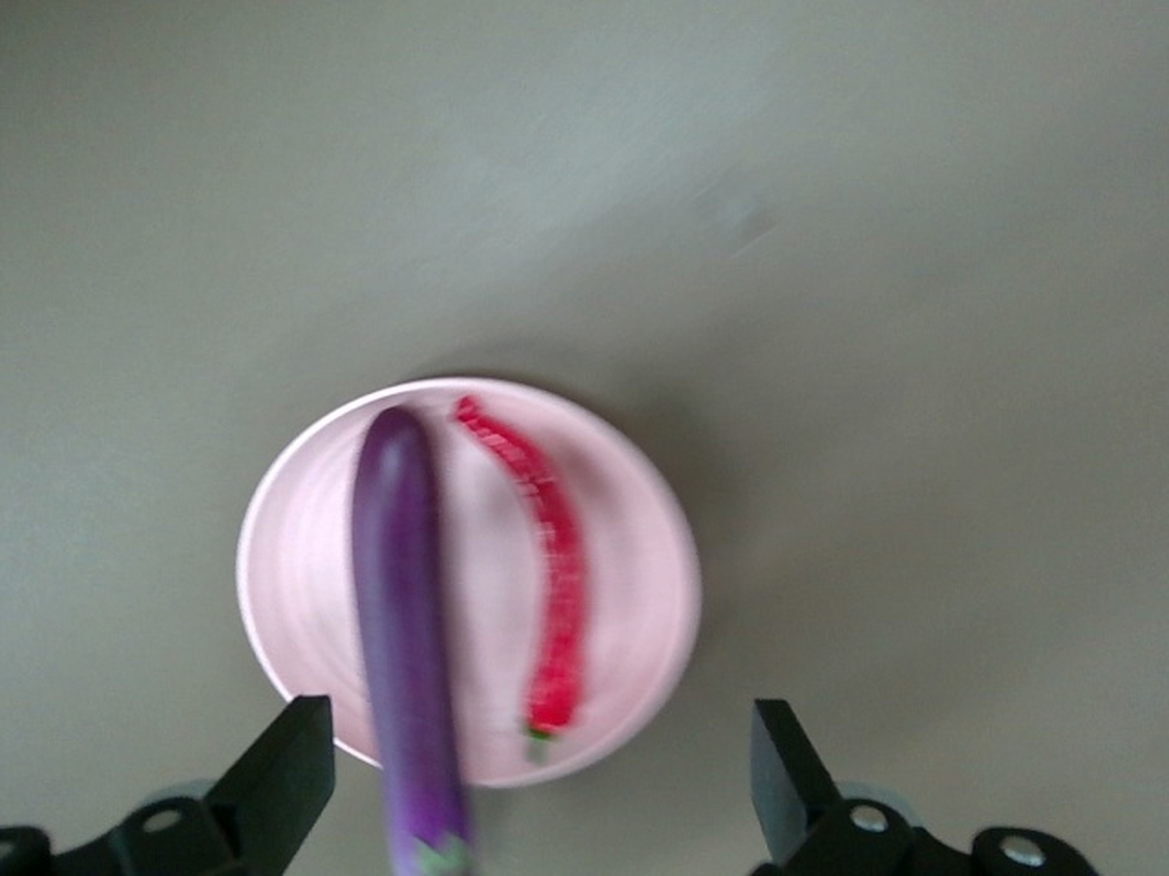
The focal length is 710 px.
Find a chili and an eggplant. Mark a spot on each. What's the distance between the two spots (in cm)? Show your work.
Chili: at (565, 586), depth ≈ 31.2 cm
Eggplant: at (400, 621), depth ≈ 28.4 cm
Gap across the image ≈ 6.6 cm
Depth gap = 31.2 - 28.4 = 2.8 cm
Total distance = sqrt(gap across the image^2 + depth gap^2) = sqrt(6.6^2 + 2.8^2) = 7.2 cm
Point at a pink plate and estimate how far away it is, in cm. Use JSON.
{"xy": [640, 548], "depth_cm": 31.3}
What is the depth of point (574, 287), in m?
0.292
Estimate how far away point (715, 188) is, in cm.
28.2
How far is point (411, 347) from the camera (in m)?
0.299
